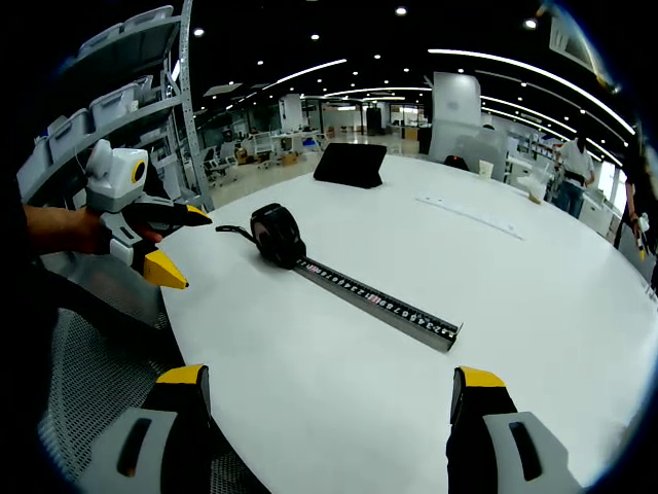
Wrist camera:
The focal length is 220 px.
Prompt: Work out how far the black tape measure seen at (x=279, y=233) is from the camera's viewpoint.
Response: 29 cm.

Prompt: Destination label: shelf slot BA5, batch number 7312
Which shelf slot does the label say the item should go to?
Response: BA5

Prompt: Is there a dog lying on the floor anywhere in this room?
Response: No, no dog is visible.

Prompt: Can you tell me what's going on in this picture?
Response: A black tape measure lies partly extended on a white table in a large office-like room, with a hand holding a yellow-tipped gripper at the left and metal shelving behind it.

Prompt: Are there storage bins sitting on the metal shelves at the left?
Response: Yes, there are.

